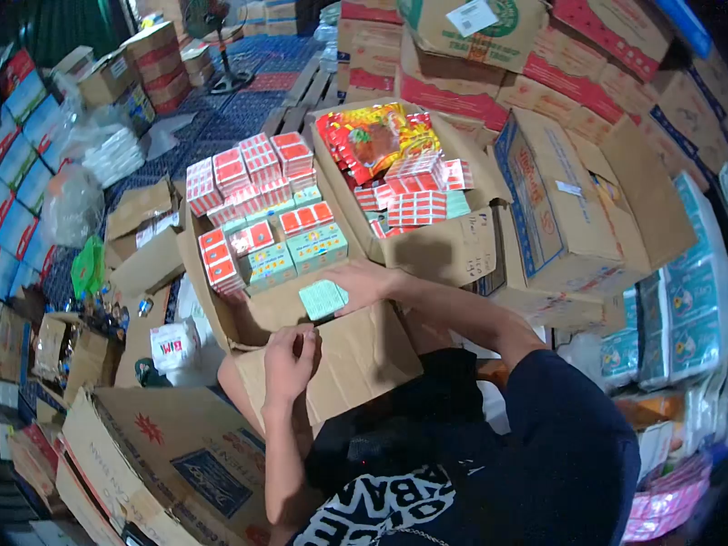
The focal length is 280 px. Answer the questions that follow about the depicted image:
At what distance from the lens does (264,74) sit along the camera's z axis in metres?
1.78

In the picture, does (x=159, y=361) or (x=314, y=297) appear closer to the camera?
(x=314, y=297)

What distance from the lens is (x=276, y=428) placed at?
0.35 metres

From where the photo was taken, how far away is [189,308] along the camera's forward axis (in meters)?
0.93

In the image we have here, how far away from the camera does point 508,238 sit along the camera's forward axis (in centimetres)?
70.0

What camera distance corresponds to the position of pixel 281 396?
384 millimetres

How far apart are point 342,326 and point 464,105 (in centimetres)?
77.0

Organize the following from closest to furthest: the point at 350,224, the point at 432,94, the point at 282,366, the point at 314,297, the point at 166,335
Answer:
the point at 282,366
the point at 314,297
the point at 350,224
the point at 432,94
the point at 166,335

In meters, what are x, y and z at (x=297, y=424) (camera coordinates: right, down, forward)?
(-0.116, 0.272, 0.441)

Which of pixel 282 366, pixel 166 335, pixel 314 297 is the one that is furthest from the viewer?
pixel 166 335

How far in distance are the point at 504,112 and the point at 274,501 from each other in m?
1.18

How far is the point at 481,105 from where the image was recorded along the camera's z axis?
744mm

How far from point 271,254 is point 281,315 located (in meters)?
0.15

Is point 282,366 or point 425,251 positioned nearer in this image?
point 282,366

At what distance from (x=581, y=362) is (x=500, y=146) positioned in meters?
1.02

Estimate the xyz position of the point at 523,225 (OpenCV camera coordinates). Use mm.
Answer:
(427, -126, 658)

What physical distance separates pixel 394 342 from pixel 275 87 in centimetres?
200.3

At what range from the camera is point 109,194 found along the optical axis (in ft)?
3.82

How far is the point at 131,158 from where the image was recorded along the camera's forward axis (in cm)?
115.1

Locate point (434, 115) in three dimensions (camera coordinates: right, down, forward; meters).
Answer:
(0.216, -0.469, 0.726)

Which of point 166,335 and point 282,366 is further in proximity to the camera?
point 166,335

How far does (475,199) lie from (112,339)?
1.37 metres

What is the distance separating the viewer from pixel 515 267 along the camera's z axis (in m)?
0.66
